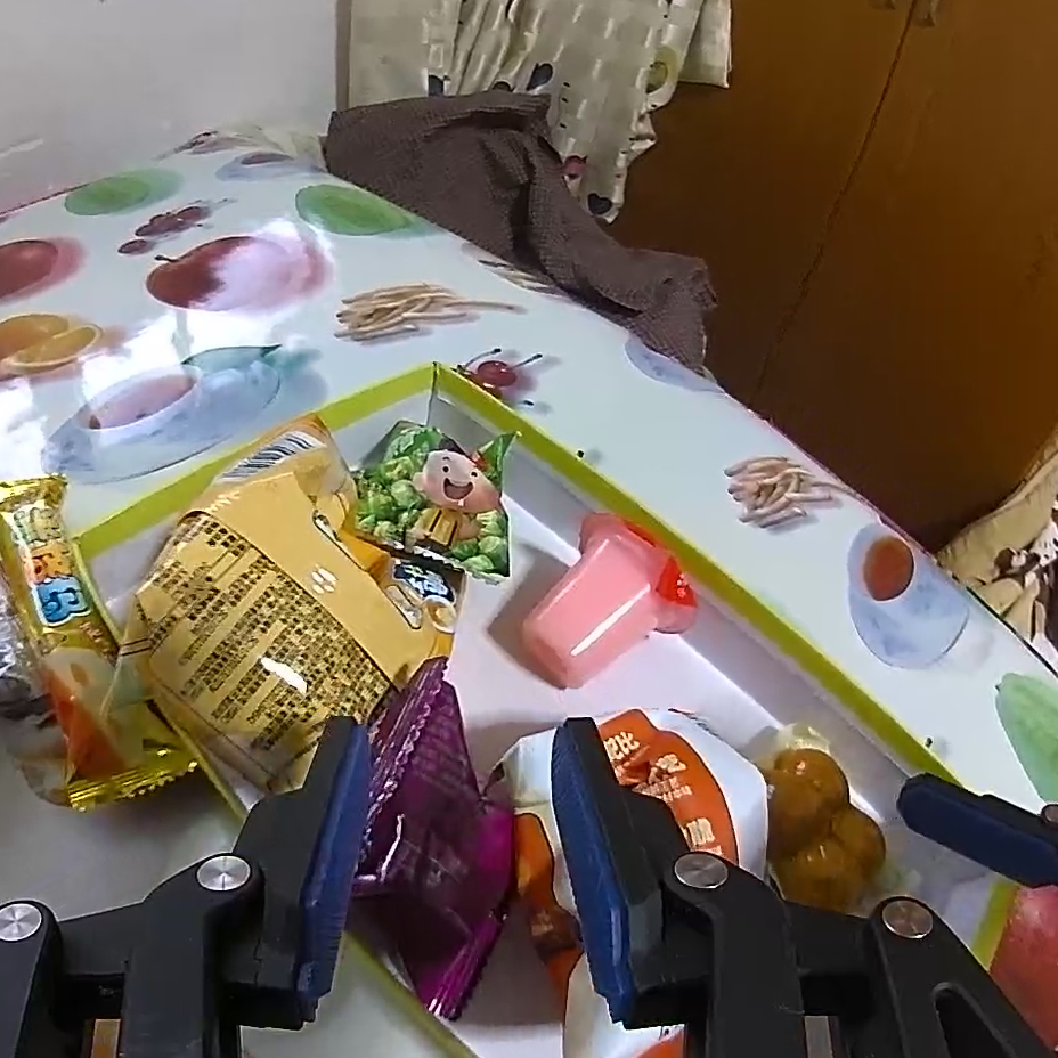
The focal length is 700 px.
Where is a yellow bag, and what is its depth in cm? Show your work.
Location: (266, 618)
Opposite edges: (190, 511), (367, 718)
Apparent size = sqrt((367 - 190)^2 + (718 - 511)^2) = 272 px
True size: about 6.1 cm
Depth = focal length * true size / apparent size = 700 * 6.1 / 272 = 15.7 cm
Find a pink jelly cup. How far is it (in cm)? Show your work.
Location: (591, 624)
Opposite edges: (565, 688), (653, 544)
Apparent size = sqrt((653 - 565)^2 + (688 - 544)^2) = 169 px
True size: about 4.8 cm
Depth = focal length * true size / apparent size = 700 * 4.8 / 169 = 19.9 cm
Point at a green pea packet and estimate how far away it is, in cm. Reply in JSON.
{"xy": [442, 498], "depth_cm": 20.1}
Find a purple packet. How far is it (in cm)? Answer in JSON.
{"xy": [431, 823], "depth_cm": 13.2}
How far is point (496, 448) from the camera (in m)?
0.230
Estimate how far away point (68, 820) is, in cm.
16.1
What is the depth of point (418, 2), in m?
0.534
